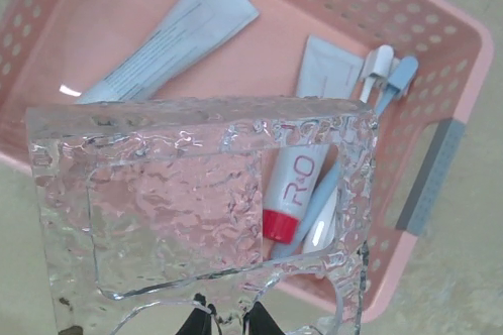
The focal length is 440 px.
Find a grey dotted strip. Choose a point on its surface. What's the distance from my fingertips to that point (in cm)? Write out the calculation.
Where the fingertips would meet: pixel (231, 307), depth: about 14.6 cm
Grey dotted strip: pixel (416, 213), depth: about 27.5 cm
Ahead = object depth - fingertip depth = 27.5 - 14.6 = 12.9 cm
Right of the fingertips: about 11.5 cm
Down from the fingertips: about -2.7 cm
Straight-line distance = sqrt(ahead^2 + right^2 + down^2) = sqrt(12.9^2 + 11.5^2 + (-2.7)^2) = 17.5 cm
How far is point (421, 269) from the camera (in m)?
0.366
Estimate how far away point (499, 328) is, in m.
0.378
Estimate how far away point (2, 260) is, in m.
0.311
